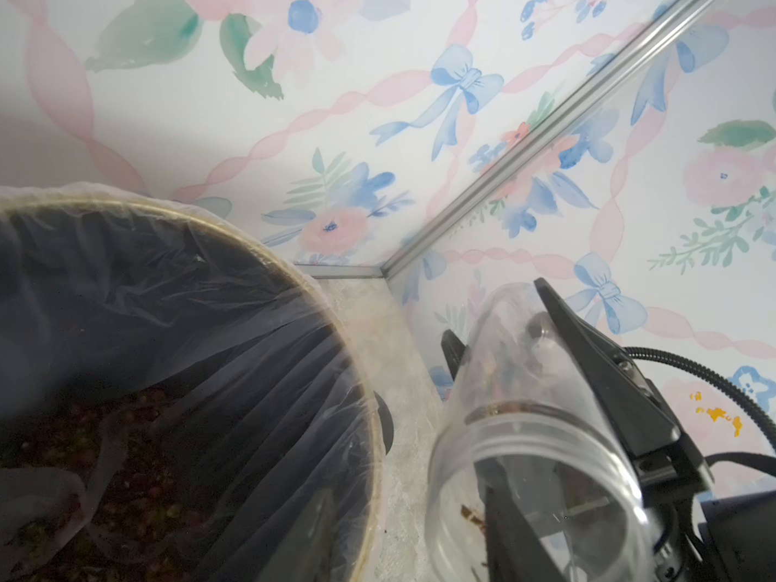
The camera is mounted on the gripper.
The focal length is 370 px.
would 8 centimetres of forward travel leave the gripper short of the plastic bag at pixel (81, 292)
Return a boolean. True
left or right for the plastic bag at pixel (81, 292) That's left.
